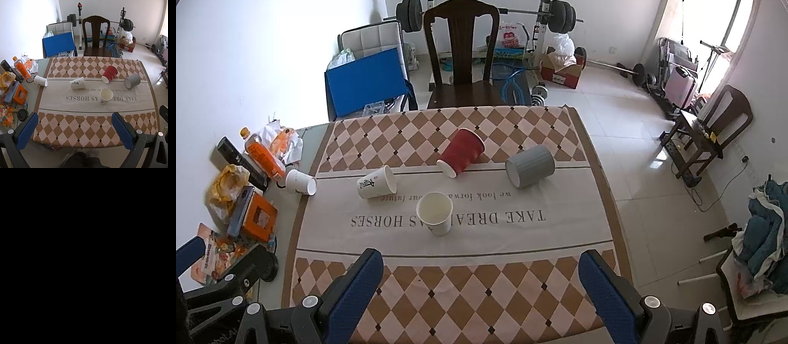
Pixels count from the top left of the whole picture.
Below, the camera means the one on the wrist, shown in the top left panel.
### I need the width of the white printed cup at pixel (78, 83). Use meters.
0.061 meters.

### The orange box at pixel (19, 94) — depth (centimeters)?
50.8 centimeters.

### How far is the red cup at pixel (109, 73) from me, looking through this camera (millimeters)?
538 millimeters.

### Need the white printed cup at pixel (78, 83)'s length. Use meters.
0.087 meters.

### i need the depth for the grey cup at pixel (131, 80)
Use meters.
0.488 meters.

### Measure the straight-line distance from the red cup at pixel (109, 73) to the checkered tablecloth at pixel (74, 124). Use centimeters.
38.1 centimeters.

